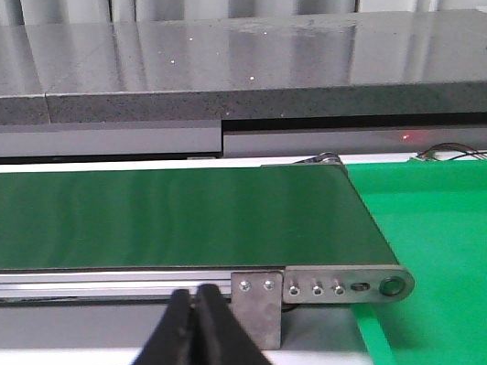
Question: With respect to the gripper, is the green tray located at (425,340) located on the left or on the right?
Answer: Right.

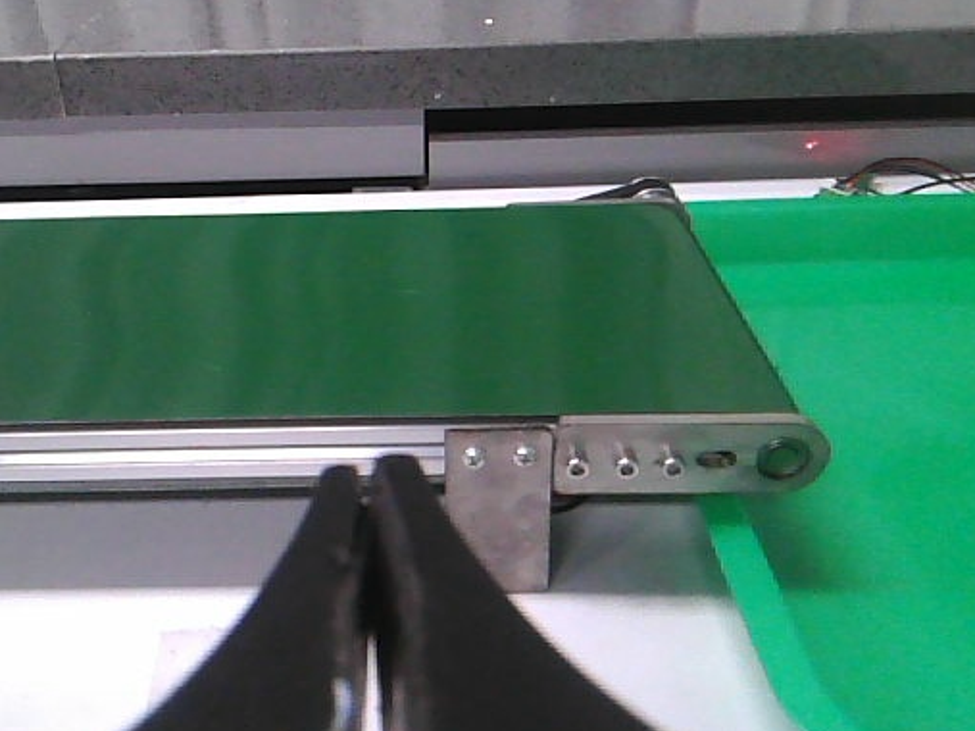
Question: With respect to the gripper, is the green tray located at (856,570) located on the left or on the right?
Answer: Right.

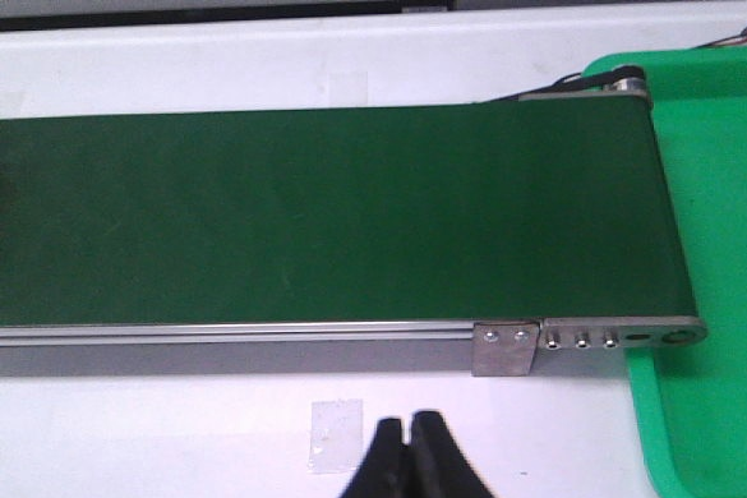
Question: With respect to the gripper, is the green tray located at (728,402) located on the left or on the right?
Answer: Right.

